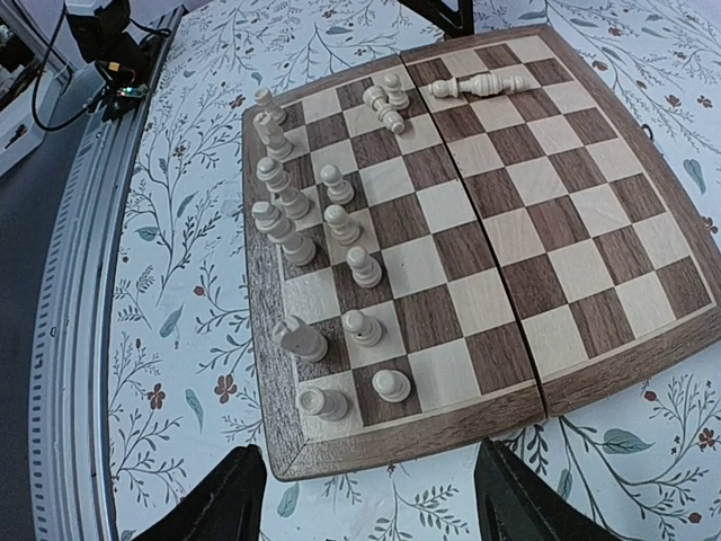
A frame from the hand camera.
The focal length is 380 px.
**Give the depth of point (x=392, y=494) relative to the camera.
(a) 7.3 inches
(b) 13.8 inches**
a

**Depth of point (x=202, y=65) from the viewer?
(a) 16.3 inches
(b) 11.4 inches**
a

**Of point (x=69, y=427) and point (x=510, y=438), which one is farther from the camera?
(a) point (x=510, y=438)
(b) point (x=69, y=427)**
b

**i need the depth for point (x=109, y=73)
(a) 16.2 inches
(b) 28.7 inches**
a

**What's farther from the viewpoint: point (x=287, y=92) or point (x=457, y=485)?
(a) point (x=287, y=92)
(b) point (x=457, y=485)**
a

